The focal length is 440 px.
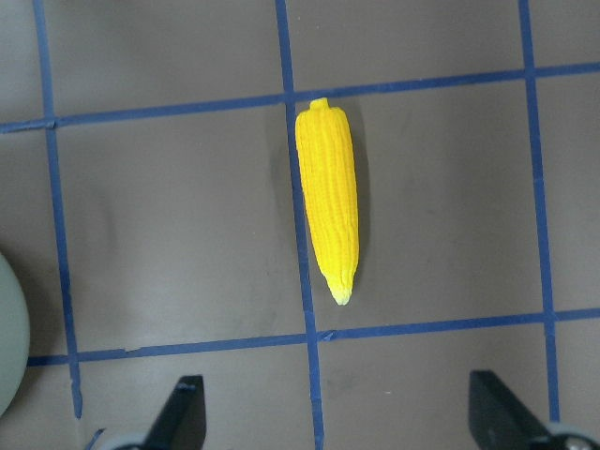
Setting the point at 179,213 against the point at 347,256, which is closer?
the point at 347,256

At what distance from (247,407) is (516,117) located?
15.44 inches

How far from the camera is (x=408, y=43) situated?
422mm

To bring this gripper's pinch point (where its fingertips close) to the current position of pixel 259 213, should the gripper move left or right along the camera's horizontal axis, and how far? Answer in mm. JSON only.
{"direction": "left", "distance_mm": 54}

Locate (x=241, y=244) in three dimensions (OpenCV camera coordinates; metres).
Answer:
(-0.060, 0.019, 0.435)

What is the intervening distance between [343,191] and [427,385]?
0.215m

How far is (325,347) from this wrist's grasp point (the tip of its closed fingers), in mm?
286

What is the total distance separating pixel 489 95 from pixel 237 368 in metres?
0.368

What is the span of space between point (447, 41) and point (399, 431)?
38.9 centimetres

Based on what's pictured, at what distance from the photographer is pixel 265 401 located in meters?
0.442

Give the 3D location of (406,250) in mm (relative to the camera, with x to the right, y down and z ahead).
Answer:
(103, 25, 432)

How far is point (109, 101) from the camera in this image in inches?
17.00

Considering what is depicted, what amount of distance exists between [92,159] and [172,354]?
0.212m

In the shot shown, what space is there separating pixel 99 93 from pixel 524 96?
416mm

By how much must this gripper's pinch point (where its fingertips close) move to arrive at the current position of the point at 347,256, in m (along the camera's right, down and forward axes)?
(0.029, -0.029, 0.236)

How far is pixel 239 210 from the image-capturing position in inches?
17.09

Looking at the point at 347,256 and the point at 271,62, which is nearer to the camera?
the point at 347,256

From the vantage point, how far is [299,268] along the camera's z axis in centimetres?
43.6

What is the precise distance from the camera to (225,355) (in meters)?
0.441

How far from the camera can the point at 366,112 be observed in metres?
0.427

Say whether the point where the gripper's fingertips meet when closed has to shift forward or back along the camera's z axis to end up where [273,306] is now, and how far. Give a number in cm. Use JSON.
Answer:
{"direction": "forward", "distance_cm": 27.7}

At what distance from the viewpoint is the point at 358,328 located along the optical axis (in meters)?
0.436

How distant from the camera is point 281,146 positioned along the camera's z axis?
0.430 meters

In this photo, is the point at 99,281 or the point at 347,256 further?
the point at 99,281

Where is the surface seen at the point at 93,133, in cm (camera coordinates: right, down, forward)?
(-20.8, -9.1, 43.4)
